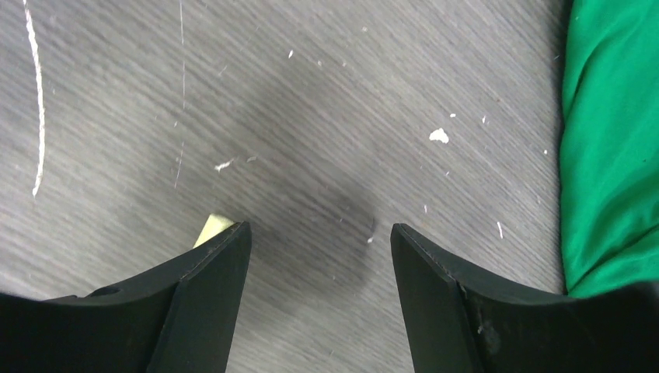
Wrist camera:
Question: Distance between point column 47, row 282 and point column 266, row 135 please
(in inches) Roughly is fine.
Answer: My estimate is 4 in.

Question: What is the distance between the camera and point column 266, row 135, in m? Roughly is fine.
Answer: Looks like 0.15 m.

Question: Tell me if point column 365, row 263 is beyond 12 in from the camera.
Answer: No

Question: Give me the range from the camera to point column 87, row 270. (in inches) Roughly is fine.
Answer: About 5 in.

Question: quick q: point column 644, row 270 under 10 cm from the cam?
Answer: No

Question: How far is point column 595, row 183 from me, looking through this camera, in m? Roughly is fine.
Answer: Point column 595, row 183 sits about 0.18 m away.

